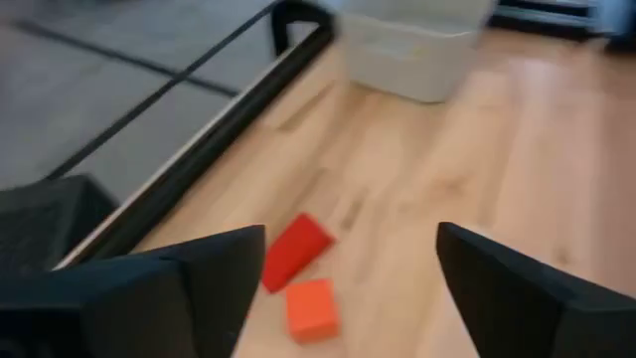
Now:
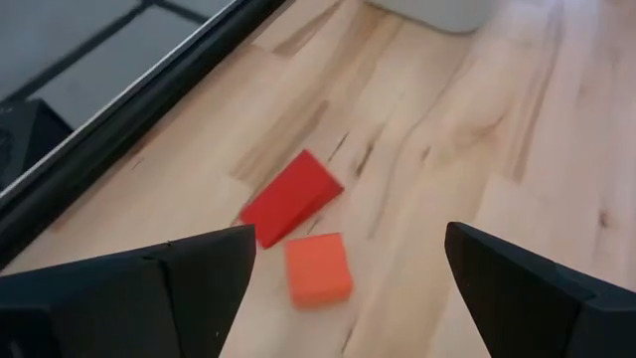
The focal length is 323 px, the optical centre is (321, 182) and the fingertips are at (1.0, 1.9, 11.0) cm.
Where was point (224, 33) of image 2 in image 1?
[241, 116]
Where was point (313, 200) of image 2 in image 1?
[309, 252]
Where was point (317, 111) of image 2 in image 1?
[313, 178]
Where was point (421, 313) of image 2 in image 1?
[402, 346]
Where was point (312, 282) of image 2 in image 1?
[306, 319]
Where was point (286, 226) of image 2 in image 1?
[287, 275]
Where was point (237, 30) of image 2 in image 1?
[250, 113]
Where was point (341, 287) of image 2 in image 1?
[330, 323]
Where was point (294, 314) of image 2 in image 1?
[294, 350]
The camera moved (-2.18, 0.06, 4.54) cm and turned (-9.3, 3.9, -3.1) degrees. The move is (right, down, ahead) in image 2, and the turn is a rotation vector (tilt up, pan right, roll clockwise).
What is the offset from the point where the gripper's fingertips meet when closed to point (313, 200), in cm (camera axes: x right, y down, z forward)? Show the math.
In image 1: (309, 252)
Lens distortion: small
With the camera's turn undone = (309, 252) rotated by (9.3, -3.9, 3.1) degrees = (285, 197)
Parallax in x = 285 - 313 = -28 px
Pixels from centre = 285 - 321 = -36 px
Depth = (focal length · move right - pixels from centre · move ahead) / parallax = (323 · (-2.18) - (-36) · 4.54) / (-28) = (-704.14 - (-163.44)) / (-28) = -540.7 / (-28) = 19.3 cm
Right of the camera = (x - centre x) · depth / focal length = (313 - 321) · 19.3 / 323 = -0.5 cm
Down from the camera = (y - centre y) · depth / focal length = (200 - 182) · 19.3 / 323 = 1.1 cm
From the fingertips = (right, down, depth) - fingertips = (-0.5, 1.1, 19.3) - (1.0, 1.9, 11.0) = (-1.5, -0.8, 8.3) cm
Between the fingers? no
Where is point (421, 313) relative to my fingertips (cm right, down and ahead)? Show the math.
In image 1: (402, 346)
Lens distortion: small
With the camera's turn undone = (402, 346) rotated by (9.3, -3.9, 3.1) degrees = (368, 286)
Parallax in x = 368 - 421 = -53 px
Pixels from centre = 368 - 321 = 47 px
Depth = (focal length · move right - pixels from centre · move ahead) / parallax = (323 · (-2.18) - 47 · 4.54) / (-53) = (-704.14 - 213.38) / (-53) = -917.52 / (-53) = 17.3 cm
Right of the camera = (x - centre x) · depth / focal length = (421 - 321) · 17.3 / 323 = 5.4 cm
Down from the camera = (y - centre y) · depth / focal length = (313 - 182) · 17.3 / 323 = 7.0 cm
From the fingertips = (right, down, depth) - fingertips = (5.4, 7.0, 17.3) - (1.0, 1.9, 11.0) = (4.4, 5.1, 6.3) cm
Between the fingers? no
